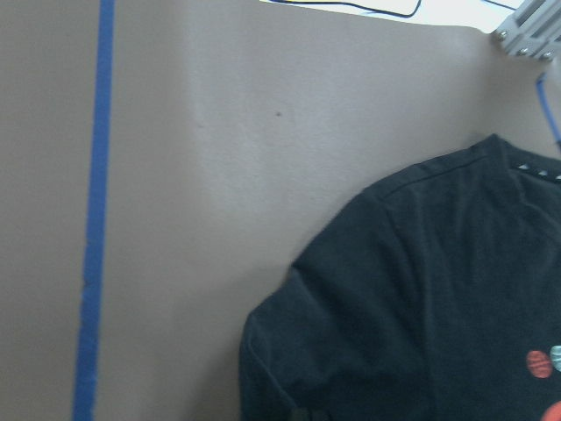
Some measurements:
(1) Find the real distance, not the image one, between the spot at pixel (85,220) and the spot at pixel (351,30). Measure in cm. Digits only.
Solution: 27.9
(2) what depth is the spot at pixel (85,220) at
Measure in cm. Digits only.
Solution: 23.6
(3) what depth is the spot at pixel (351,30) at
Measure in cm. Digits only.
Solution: 36.9
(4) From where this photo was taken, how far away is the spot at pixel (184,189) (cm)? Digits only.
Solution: 26.1
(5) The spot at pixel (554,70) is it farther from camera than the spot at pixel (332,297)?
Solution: yep
